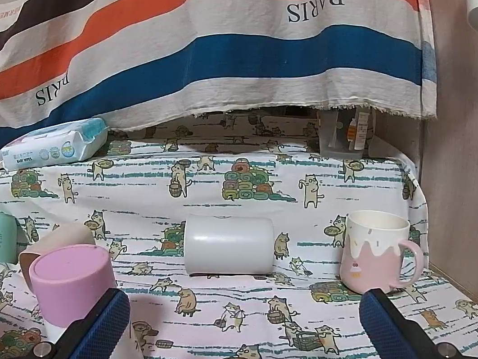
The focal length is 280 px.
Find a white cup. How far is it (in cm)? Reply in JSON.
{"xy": [218, 244], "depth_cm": 33.5}
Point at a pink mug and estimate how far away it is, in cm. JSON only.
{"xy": [376, 236], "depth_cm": 28.8}
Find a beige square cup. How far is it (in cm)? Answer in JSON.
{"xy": [69, 234], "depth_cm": 31.0}
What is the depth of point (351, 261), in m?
0.32
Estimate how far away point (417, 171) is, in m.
0.42
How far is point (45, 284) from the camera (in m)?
0.14
